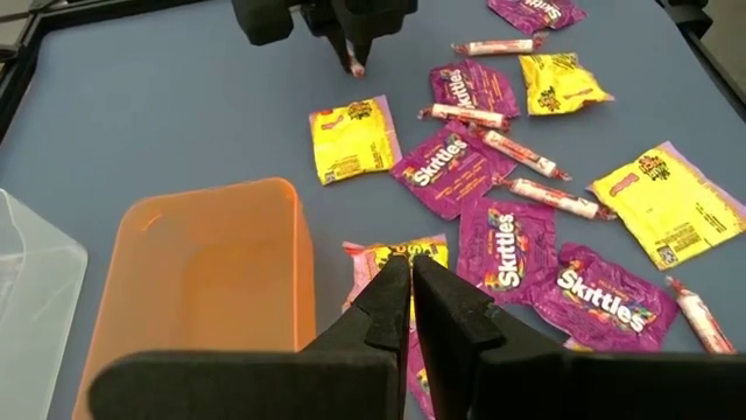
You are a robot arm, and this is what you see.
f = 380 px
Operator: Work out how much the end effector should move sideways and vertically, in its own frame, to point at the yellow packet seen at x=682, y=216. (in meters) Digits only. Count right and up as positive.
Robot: (0.215, -0.040)
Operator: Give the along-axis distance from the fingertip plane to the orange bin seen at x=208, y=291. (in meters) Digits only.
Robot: 0.163
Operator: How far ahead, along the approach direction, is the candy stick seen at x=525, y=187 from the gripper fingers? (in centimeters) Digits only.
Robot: 19.3
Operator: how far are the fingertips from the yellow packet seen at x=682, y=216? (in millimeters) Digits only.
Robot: 271
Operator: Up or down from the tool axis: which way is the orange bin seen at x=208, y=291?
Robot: down
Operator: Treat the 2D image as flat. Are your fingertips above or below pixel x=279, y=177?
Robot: below
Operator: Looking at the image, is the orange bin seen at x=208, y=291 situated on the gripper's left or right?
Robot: left
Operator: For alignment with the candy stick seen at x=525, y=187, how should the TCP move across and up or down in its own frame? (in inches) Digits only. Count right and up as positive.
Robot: (4.3, -1.1)
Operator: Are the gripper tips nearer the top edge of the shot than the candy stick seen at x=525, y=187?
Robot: no
